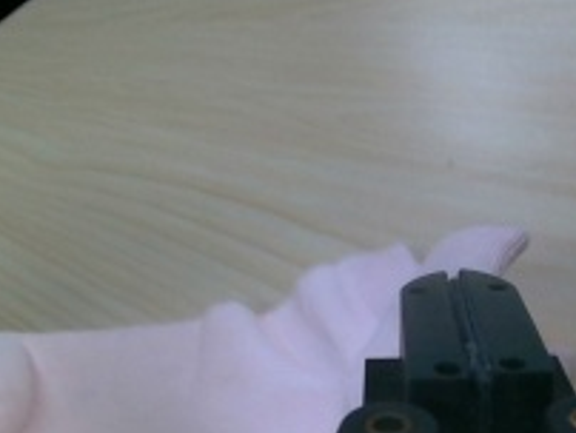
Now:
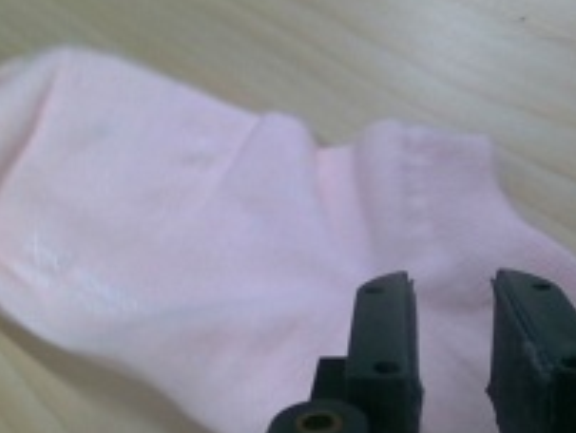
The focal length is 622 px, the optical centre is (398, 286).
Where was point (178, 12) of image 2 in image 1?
[148, 247]
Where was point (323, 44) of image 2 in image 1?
[272, 245]
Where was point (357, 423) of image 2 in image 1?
on the gripper
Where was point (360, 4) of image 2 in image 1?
[301, 192]
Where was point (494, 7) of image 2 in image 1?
[422, 158]
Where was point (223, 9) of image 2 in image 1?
[185, 233]
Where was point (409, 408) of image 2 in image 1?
on the gripper
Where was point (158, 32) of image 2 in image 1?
[133, 273]
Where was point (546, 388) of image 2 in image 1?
on the gripper
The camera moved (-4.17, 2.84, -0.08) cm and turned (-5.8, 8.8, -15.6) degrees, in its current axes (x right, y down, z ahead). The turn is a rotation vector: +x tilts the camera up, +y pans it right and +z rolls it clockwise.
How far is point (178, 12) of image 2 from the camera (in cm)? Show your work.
In image 1: (148, 247)
Lens distortion: small
Corrected for the turn = (148, 247) rotated by (5.8, -8.8, 15.6) degrees = (55, 92)
Disparity in x = 55 - 178 = -123 px
Pixels from centre = 55 - 398 = -343 px
Depth = (focal length * move right - pixels from centre * move ahead) / disparity = (622 * (-4.17) - (-343) * (-0.08)) / (-123) = (-2593.74 - 27.44) / (-123) = -2621.18 / (-123) = 21.3 cm
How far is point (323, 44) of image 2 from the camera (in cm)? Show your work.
In image 1: (272, 245)
Lens distortion: small
Corrected for the turn = (272, 245) rotated by (5.8, -8.8, 15.6) degrees = (193, 131)
Disparity in x = 193 - 323 = -130 px
Pixels from centre = 193 - 398 = -205 px
Depth = (focal length * move right - pixels from centre * move ahead) / disparity = (622 * (-4.17) - (-205) * (-0.08)) / (-130) = (-2593.74 - 16.4) / (-130) = -2610.14 / (-130) = 20.1 cm
